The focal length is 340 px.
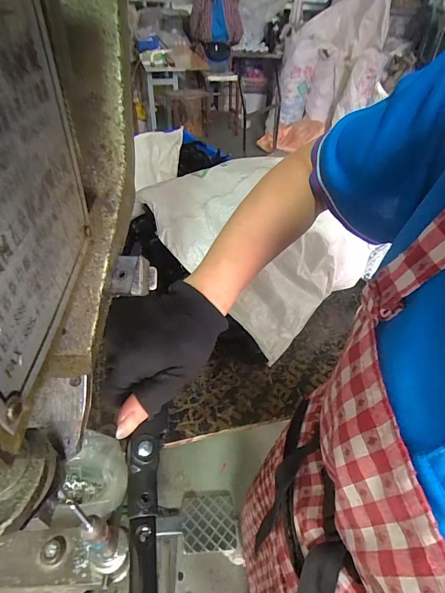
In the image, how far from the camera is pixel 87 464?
444 mm

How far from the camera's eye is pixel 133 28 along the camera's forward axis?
2.16m

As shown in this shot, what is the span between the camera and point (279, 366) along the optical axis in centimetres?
61.8

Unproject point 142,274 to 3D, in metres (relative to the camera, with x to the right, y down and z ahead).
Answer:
(-0.041, -0.011, 0.171)

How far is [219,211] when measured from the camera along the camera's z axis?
26.34 inches

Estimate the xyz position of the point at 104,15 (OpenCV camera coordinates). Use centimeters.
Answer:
(-4.7, -11.2, 13.4)

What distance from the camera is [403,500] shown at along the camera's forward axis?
0.16m

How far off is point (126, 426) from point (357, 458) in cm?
14.6

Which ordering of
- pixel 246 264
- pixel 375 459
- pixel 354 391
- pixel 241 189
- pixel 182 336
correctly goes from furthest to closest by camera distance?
pixel 241 189, pixel 246 264, pixel 182 336, pixel 354 391, pixel 375 459

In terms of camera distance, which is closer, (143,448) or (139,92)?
(143,448)

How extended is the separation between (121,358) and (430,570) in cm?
20.2

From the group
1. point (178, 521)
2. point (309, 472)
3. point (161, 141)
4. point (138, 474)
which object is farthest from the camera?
point (161, 141)

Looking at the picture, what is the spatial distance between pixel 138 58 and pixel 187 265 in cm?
215.9

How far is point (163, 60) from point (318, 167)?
91.95 inches

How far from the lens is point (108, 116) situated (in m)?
0.14

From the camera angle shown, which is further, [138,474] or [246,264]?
[246,264]

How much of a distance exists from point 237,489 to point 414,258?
119.3 centimetres

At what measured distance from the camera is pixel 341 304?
744mm

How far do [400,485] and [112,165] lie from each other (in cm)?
19.8

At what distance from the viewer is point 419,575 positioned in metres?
0.15

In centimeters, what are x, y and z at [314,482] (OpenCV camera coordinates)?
(9.2, 18.5, 33.5)

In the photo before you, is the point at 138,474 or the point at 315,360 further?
the point at 315,360

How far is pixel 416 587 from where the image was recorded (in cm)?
14.5
